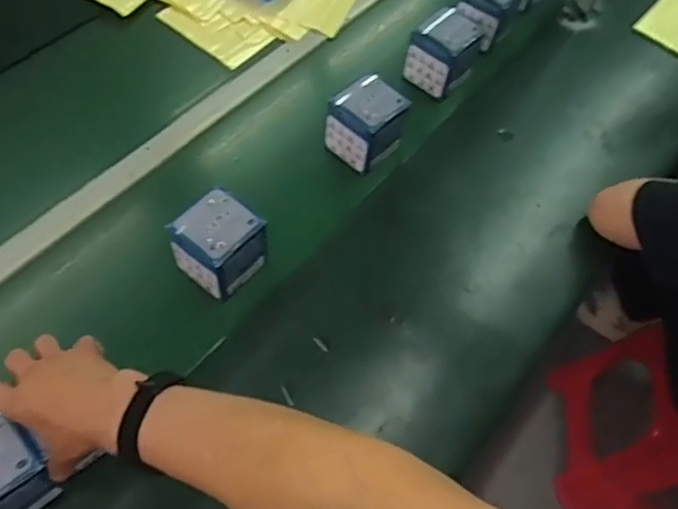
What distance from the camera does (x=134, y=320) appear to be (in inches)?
29.75

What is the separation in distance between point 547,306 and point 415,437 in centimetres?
26.4

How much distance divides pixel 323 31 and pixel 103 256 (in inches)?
21.42

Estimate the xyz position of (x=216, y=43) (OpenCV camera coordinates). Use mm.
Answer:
(-205, -354, 1006)

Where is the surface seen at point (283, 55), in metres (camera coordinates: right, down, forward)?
(-0.094, -0.338, 1.020)

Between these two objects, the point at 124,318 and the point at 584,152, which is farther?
the point at 584,152

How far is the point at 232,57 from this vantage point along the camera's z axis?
3.254 feet

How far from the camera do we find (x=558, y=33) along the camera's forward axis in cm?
110.8

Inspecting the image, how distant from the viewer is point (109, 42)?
40.37 inches

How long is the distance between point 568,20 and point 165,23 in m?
0.726

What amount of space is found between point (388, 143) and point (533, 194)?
0.230 meters

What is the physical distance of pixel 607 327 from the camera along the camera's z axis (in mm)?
1468

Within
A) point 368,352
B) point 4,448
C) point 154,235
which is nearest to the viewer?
point 4,448

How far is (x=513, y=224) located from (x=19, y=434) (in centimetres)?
65.6

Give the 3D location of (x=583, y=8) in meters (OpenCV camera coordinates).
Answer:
(0.447, -0.449, 1.097)

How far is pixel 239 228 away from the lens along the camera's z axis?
692 millimetres

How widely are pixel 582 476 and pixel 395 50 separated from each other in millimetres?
1039

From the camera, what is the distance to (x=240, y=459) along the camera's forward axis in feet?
1.158

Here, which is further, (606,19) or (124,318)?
(606,19)

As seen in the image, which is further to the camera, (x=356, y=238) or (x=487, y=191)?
(x=487, y=191)

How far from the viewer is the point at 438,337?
2.447 feet

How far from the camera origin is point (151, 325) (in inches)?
29.78

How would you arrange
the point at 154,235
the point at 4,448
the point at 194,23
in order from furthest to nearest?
the point at 194,23
the point at 154,235
the point at 4,448
